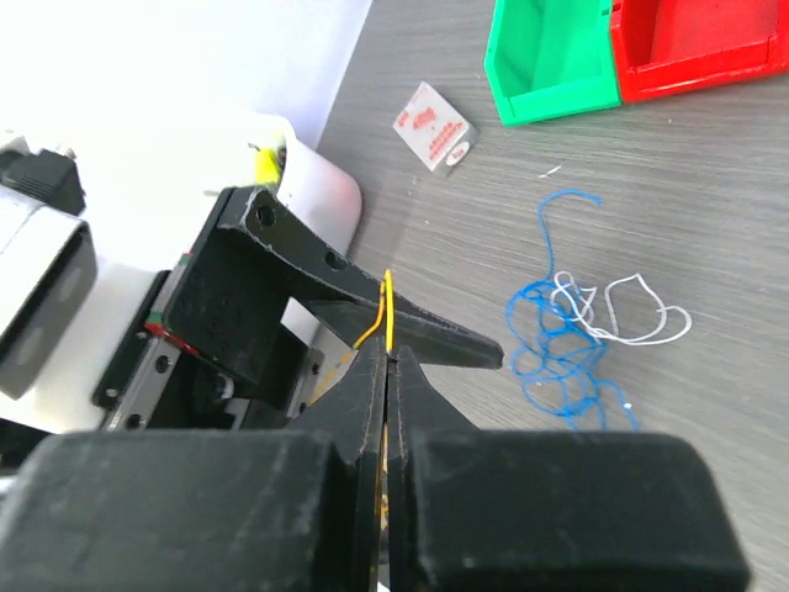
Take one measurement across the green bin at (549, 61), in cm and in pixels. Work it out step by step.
Real span: about 12.0 cm
Opposite edges: (484, 65), (612, 52)
Apparent span = sqrt((612 - 484)^2 + (65 - 52)^2) = 129 px
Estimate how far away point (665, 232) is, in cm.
40.8
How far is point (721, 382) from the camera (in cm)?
35.9
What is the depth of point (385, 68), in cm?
70.5
